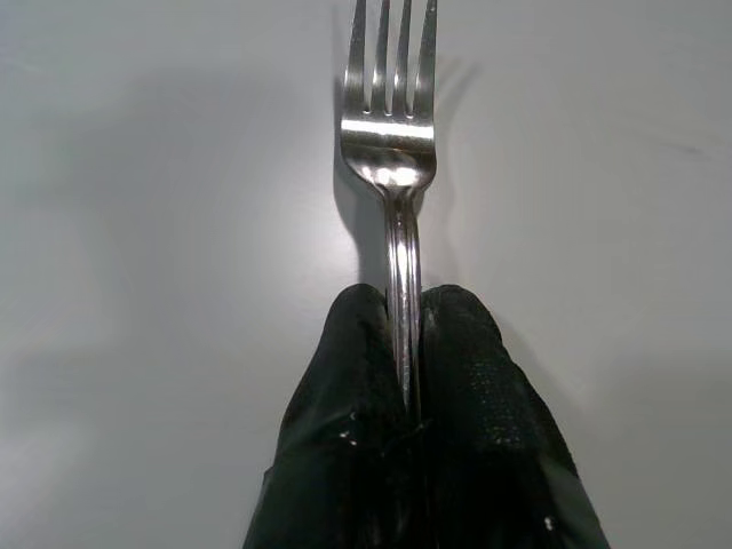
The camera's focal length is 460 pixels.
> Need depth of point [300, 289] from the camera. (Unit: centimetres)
roughly 10.9 cm
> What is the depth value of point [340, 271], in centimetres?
roughly 11.2 cm
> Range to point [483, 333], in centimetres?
roughly 7.5 cm
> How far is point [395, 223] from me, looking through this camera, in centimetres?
roughly 10.9 cm
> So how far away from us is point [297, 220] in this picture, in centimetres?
roughly 11.5 cm
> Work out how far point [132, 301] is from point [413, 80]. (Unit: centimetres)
roughly 8.9 cm
